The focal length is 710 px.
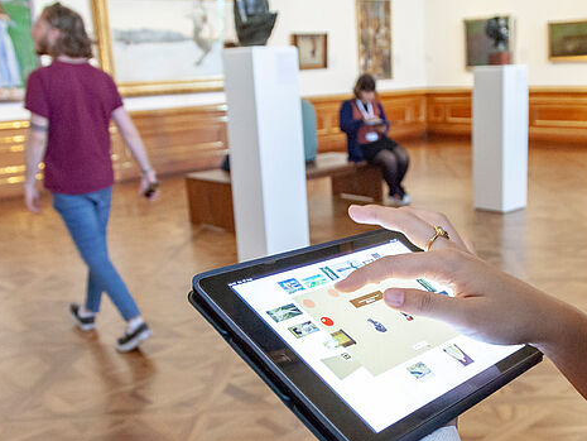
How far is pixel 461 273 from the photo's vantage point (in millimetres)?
823

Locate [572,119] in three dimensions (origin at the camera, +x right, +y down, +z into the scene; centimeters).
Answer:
(501, -182, 1234)

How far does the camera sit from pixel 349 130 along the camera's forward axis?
7918 millimetres

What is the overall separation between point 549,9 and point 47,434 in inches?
461

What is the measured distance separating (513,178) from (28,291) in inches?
186

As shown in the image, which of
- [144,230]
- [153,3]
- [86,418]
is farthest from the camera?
[153,3]

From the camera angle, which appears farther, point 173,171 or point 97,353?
point 173,171

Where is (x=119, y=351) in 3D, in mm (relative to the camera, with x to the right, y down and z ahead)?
(-978, 746, 4100)

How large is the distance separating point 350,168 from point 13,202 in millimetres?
4508

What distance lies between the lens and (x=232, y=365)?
12.5ft

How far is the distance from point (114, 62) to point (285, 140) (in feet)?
19.5

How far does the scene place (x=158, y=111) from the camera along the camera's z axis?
1068 centimetres

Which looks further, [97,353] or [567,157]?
[567,157]

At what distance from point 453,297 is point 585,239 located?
5.52m

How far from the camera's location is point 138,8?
1033cm

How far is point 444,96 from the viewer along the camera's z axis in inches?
565

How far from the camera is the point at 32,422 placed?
3.33 m

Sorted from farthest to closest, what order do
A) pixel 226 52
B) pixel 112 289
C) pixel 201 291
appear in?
pixel 226 52 > pixel 112 289 > pixel 201 291

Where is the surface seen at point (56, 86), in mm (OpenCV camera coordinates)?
(-1214, -688, 3818)

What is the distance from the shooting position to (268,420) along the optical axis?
3.16 metres

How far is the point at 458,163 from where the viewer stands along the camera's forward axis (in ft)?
36.1

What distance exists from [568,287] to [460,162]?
6705mm

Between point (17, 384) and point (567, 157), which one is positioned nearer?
point (17, 384)
